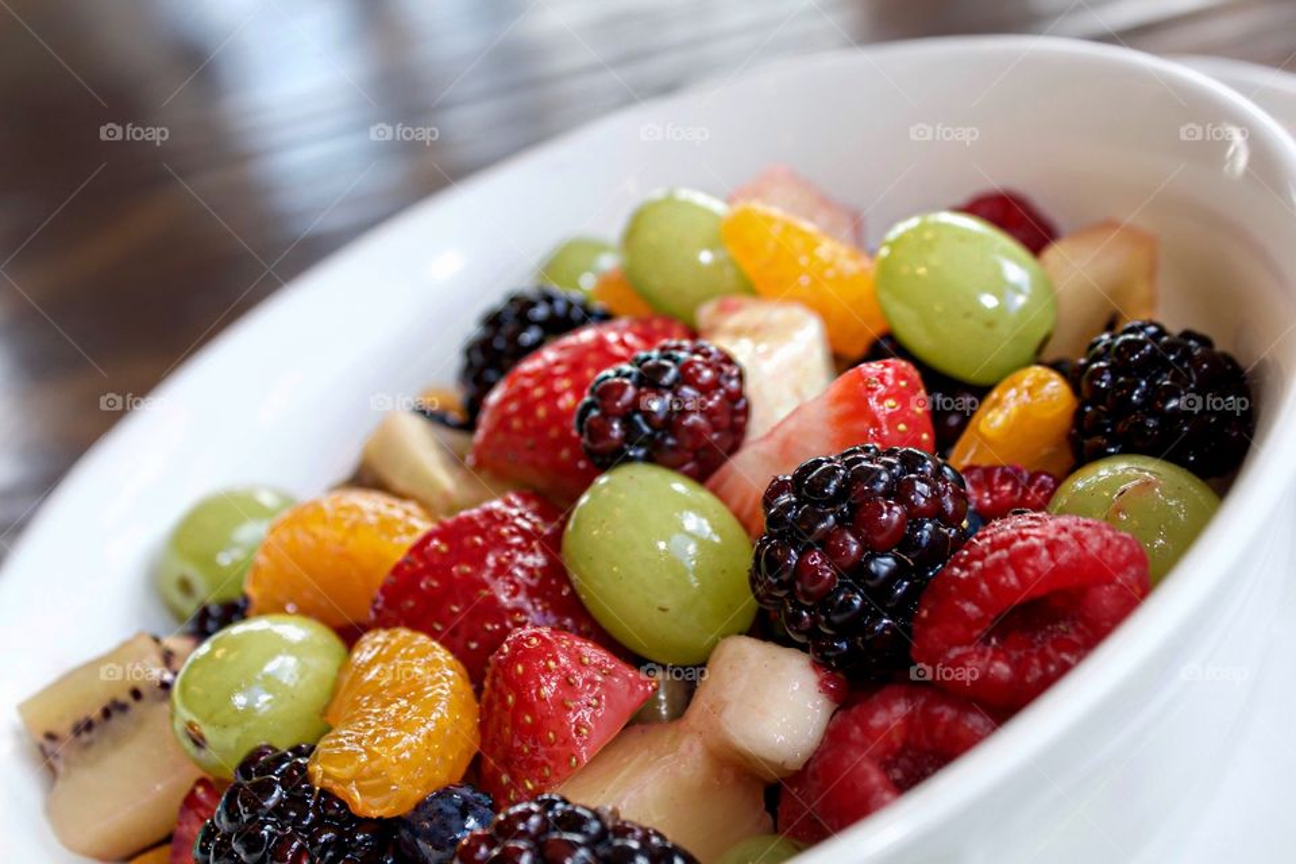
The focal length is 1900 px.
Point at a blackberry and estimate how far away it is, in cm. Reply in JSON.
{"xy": [859, 552], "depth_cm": 18.0}
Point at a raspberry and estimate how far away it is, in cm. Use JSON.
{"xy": [1028, 605], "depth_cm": 17.8}
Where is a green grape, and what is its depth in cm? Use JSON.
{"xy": [660, 563], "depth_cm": 19.9}
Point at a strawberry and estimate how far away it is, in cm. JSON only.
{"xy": [483, 581], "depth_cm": 20.9}
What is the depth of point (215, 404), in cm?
27.1
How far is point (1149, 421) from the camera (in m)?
0.200
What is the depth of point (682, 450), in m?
0.212
